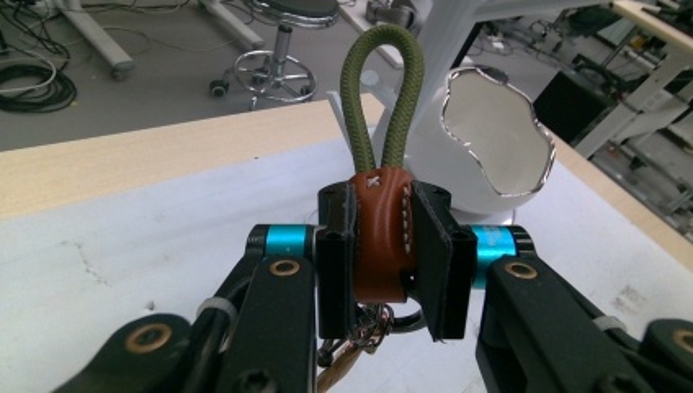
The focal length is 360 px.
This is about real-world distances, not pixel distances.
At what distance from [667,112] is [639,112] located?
45.3 centimetres

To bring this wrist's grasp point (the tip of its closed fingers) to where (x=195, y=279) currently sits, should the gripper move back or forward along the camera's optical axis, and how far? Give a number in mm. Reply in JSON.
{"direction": "forward", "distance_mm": 116}

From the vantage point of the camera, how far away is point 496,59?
260.4cm

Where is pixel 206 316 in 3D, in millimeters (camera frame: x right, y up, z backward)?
(-25, -22, -64)

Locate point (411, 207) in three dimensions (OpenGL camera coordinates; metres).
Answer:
(0.019, -0.003, -0.106)

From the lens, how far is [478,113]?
1.139 feet

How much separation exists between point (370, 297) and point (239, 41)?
1.802 meters

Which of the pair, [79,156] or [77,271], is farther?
[79,156]

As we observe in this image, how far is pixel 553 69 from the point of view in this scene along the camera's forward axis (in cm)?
288.7

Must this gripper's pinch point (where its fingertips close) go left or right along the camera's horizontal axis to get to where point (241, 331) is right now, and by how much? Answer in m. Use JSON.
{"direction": "left", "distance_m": 0.026}

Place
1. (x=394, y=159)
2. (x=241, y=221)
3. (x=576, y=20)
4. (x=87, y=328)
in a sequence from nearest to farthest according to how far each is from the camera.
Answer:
(x=394, y=159) → (x=87, y=328) → (x=241, y=221) → (x=576, y=20)

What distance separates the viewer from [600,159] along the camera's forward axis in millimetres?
2022

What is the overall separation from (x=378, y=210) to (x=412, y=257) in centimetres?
1.7

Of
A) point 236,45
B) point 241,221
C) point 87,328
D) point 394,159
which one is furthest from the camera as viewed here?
point 236,45

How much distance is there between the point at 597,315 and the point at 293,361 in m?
0.056

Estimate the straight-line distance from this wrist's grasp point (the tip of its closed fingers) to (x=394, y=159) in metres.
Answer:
0.025

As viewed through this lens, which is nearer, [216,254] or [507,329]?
[507,329]

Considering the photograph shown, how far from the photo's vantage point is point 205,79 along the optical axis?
55.30 inches

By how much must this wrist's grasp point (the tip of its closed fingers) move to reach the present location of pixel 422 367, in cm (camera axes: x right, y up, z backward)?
(4.2, -10.8, -12.6)

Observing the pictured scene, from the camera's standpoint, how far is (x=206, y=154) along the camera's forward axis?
0.323 metres

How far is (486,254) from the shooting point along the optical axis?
8.2cm

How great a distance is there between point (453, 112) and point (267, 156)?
0.180 meters

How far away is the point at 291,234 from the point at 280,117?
0.329 m

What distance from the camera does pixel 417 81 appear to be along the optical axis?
0.124m

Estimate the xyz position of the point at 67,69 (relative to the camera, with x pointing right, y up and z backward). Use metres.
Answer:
(-0.956, 0.435, -1.206)

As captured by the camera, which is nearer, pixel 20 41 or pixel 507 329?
pixel 507 329

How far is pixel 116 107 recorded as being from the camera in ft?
3.842
